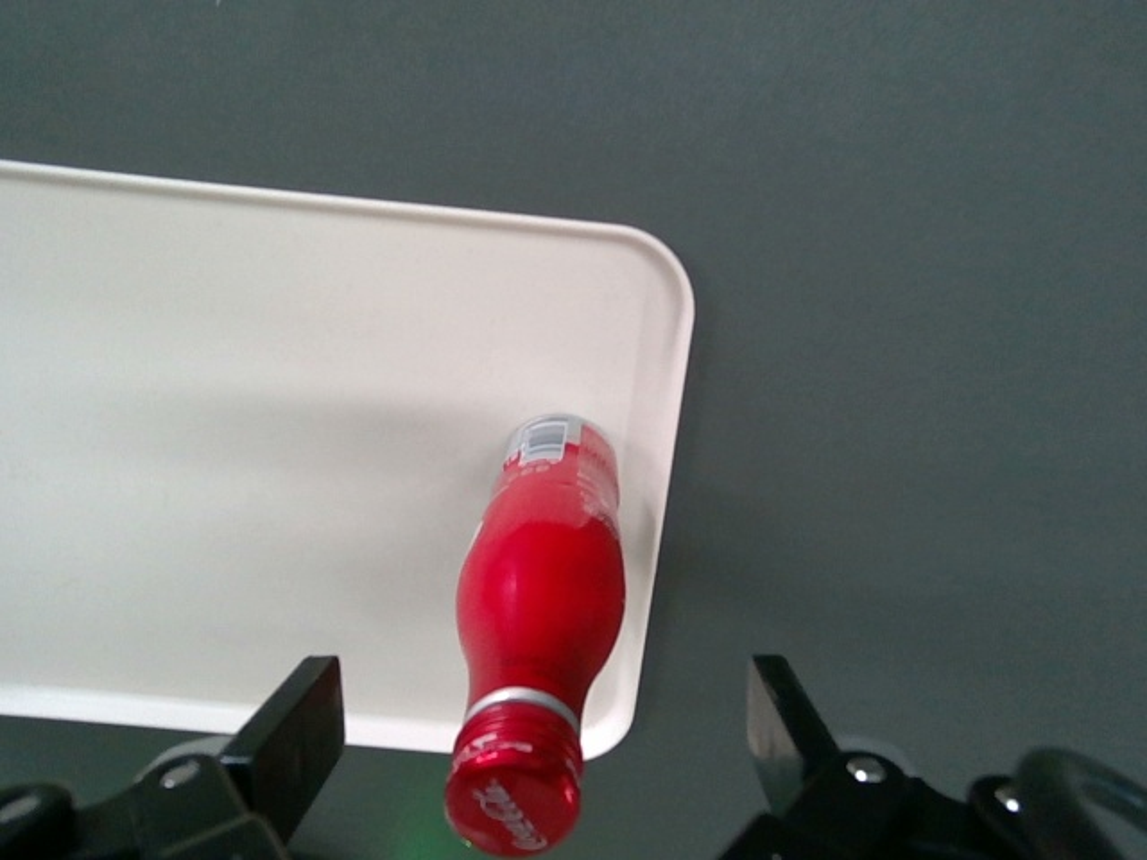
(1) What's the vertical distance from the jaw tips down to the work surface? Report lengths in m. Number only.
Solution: 0.16
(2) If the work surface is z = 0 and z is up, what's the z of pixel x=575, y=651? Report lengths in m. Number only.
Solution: 0.14
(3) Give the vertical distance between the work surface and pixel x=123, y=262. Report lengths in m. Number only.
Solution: 0.00
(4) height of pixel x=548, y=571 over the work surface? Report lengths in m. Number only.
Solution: 0.13
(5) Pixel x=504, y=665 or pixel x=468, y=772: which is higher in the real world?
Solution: pixel x=468, y=772
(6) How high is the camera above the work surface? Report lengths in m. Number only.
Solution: 0.29
